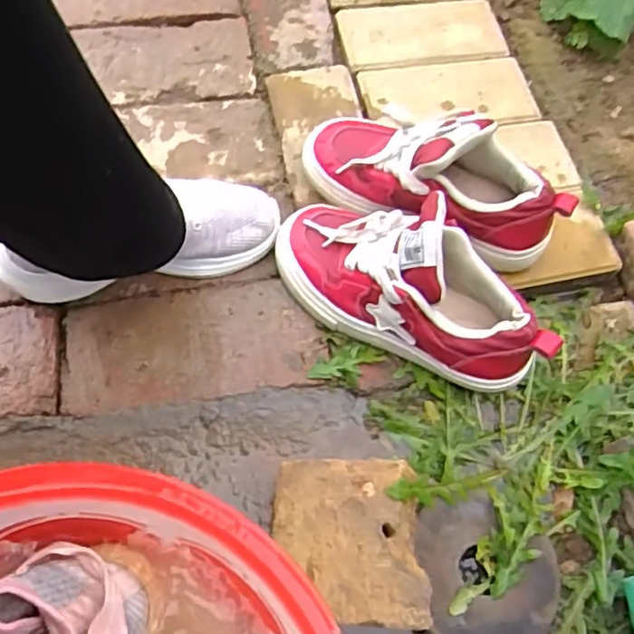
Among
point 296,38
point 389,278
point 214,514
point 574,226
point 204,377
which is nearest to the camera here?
point 214,514

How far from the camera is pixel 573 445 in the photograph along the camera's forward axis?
0.540m

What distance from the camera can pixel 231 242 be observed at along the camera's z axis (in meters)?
0.567

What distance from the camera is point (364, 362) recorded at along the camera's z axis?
1.815 feet

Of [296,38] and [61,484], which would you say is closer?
[61,484]

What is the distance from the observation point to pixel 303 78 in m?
0.689

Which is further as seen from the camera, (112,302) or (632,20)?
(632,20)

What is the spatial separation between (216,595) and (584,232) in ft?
1.561

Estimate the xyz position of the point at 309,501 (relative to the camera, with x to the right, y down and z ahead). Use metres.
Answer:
(-0.006, 0.136, 0.459)

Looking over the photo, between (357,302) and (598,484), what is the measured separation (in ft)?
0.812

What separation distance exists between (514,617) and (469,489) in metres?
0.096

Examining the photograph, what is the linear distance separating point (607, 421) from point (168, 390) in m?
0.383

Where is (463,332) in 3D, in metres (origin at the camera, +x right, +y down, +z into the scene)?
(0.117, 0.013, 0.496)

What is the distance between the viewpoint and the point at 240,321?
0.570 metres

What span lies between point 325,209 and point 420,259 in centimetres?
13.0

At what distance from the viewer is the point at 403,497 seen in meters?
0.450

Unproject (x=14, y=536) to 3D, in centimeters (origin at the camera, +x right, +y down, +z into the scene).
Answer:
(-20.3, 14.7, 41.8)

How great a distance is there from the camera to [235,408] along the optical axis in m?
0.533

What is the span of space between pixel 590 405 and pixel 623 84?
0.433 m

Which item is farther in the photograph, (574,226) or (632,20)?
(632,20)

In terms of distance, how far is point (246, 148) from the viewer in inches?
25.60

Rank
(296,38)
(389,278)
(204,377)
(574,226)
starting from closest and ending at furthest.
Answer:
(389,278) < (204,377) < (574,226) < (296,38)

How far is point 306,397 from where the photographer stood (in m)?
0.542
